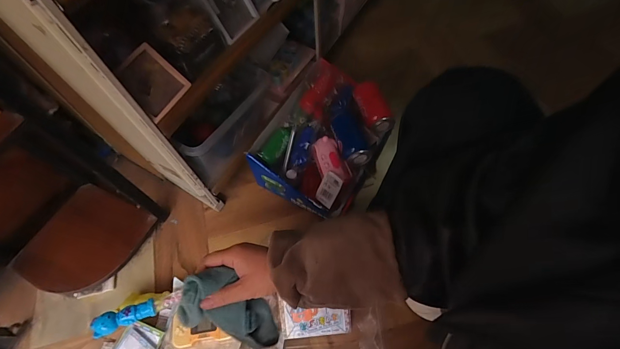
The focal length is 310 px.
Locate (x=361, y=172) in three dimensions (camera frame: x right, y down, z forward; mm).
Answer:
(122, -5, 750)

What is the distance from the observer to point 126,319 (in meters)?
0.60

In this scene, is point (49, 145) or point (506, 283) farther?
point (49, 145)

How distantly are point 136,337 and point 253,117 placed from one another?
512mm

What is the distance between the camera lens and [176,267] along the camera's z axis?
712mm

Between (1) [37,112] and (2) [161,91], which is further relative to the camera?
(1) [37,112]

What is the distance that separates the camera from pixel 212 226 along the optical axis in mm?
753

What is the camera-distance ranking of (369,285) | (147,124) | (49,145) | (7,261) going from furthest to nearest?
1. (49,145)
2. (7,261)
3. (147,124)
4. (369,285)

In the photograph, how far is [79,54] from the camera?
35.4 centimetres

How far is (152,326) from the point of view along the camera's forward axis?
0.64 meters

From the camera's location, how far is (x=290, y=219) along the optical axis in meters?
0.78

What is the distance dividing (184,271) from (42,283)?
0.979 feet

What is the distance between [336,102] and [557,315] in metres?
0.62

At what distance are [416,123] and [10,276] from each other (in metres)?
0.93

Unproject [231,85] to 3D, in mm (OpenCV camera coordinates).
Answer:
(-186, -212, 747)

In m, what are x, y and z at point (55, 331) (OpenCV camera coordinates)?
(-0.542, 0.335, 0.668)

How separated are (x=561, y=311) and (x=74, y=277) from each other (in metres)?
0.84

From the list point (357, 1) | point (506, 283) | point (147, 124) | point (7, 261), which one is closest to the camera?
point (506, 283)

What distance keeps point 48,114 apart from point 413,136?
0.80 metres

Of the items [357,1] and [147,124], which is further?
[357,1]

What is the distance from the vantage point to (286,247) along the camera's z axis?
1.252 ft

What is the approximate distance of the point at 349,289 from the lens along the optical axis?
0.34 meters

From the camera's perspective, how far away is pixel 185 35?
0.49 meters
